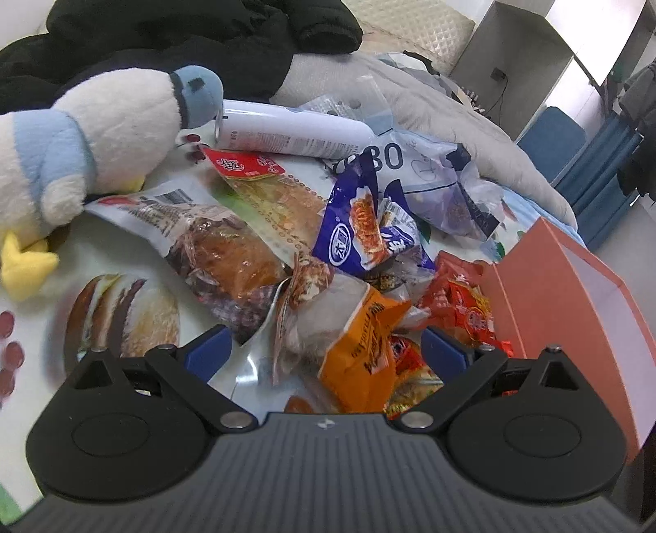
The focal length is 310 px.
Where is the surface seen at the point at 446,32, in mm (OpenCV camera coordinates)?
(719, -1361, 1381)

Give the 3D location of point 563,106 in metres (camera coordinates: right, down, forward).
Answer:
(1.506, -0.960, 1.332)

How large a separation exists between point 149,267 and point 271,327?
0.103 m

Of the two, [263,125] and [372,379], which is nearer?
[372,379]

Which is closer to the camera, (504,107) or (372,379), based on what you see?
(372,379)

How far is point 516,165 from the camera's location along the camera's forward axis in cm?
65.9

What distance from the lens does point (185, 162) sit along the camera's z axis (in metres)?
0.292

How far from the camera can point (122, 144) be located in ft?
0.568

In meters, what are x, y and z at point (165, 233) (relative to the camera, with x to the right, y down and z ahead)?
(-0.105, -0.015, 0.180)

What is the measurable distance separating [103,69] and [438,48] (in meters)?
1.857

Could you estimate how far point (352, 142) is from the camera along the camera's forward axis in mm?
365

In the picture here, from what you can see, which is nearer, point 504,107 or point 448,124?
point 448,124

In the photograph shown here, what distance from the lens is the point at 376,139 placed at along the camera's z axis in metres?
0.357

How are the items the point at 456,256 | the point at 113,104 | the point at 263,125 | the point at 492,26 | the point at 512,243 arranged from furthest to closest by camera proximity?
the point at 492,26, the point at 512,243, the point at 456,256, the point at 263,125, the point at 113,104

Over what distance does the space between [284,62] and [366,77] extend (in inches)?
5.27

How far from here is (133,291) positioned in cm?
18.6

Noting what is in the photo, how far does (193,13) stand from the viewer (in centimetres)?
29.4

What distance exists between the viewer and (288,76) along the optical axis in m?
0.422

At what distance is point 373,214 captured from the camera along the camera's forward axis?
26.5 cm

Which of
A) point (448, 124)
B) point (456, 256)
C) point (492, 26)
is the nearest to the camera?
point (456, 256)

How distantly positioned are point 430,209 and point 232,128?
0.245 metres

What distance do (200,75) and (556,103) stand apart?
205.0 centimetres

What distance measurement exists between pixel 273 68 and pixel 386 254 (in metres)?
0.359
